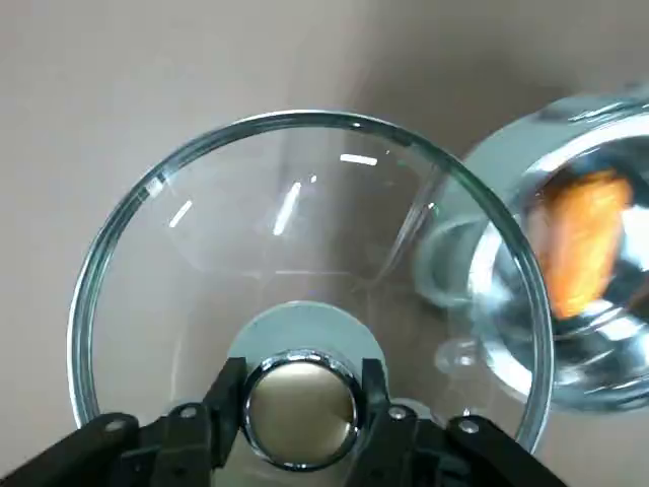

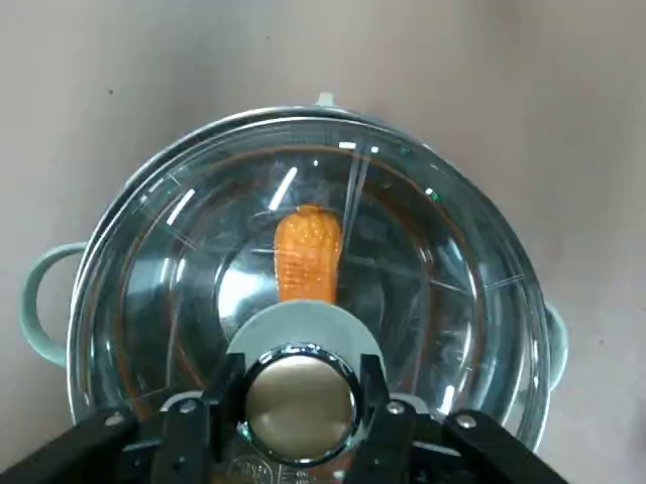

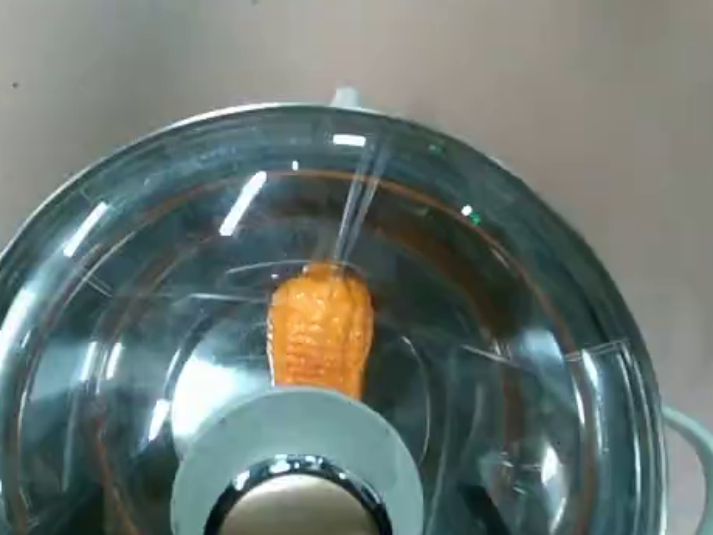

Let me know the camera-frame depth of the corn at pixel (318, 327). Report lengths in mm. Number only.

216

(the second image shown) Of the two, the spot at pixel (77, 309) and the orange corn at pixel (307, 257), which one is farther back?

orange corn at pixel (307, 257)

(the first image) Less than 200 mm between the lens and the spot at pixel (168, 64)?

no

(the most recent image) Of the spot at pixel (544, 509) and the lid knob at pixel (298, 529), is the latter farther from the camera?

no

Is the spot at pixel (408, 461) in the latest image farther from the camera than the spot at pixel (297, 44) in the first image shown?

no

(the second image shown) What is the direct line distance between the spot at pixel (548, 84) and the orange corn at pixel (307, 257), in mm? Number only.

281

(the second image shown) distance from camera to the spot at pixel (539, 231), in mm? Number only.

349

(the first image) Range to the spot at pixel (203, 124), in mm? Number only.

377

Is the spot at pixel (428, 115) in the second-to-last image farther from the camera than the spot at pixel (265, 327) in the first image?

yes

